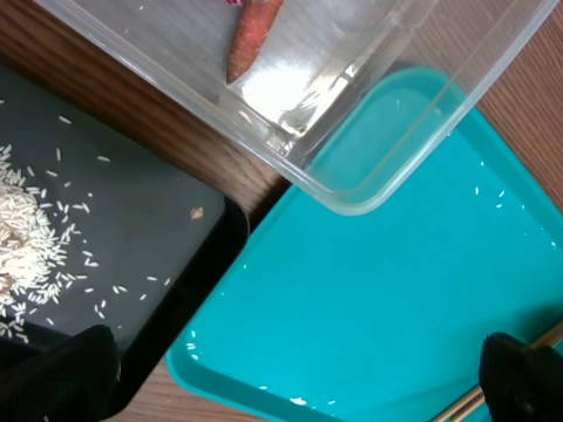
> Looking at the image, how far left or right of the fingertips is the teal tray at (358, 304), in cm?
right: 5.1 centimeters
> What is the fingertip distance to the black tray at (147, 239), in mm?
190 millimeters
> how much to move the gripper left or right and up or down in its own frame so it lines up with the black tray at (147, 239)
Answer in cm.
left: 10.2 centimeters and down: 5.6 centimeters
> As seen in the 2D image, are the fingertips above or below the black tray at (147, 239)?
below
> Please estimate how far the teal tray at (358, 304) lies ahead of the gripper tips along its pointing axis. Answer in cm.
19.1 centimeters
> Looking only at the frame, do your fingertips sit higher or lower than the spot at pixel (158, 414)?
higher
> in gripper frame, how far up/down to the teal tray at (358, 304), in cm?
down: 14.5 centimeters
